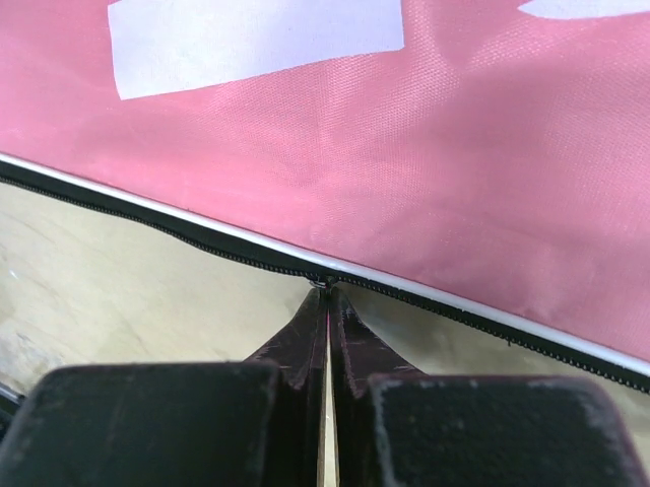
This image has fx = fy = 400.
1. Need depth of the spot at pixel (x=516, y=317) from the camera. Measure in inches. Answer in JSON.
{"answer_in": 4.9}
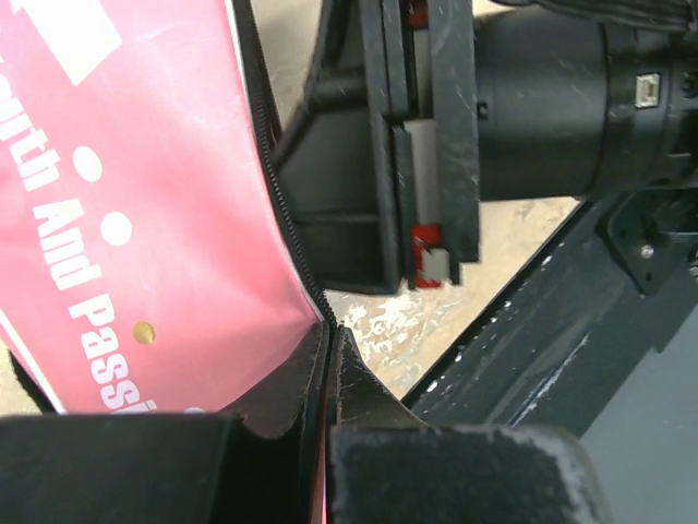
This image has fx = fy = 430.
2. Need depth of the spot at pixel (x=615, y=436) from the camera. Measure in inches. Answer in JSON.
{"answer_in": 11.9}
